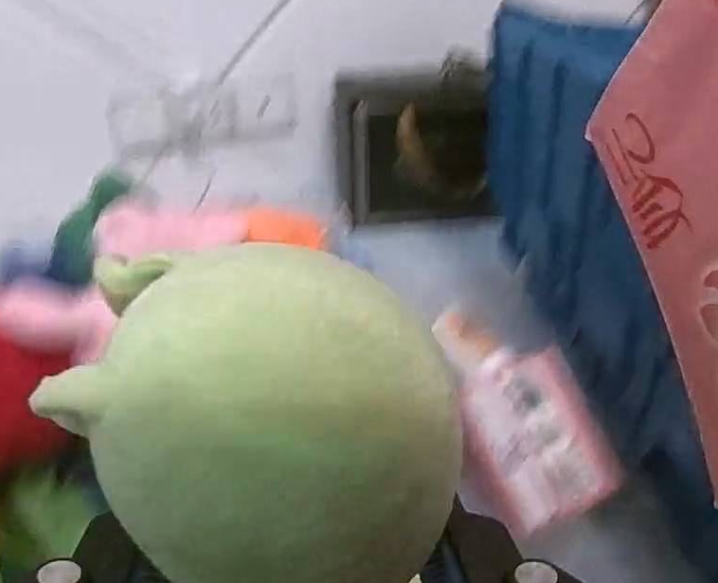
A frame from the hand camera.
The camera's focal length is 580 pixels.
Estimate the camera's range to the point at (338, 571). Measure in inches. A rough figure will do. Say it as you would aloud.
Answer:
Three inches
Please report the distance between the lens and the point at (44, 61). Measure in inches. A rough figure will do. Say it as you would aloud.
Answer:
Twenty-five inches
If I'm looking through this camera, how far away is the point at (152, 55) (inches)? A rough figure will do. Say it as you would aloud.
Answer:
Twenty-seven inches
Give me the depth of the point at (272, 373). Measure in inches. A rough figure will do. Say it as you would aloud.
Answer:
Three inches
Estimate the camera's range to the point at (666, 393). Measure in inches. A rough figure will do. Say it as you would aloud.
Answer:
Fourteen inches
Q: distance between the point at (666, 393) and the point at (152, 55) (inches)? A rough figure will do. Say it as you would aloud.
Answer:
Twenty-seven inches
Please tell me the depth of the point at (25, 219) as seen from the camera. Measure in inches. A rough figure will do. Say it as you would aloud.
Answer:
Twenty-nine inches
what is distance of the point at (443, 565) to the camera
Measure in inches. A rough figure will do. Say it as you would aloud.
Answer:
Four inches
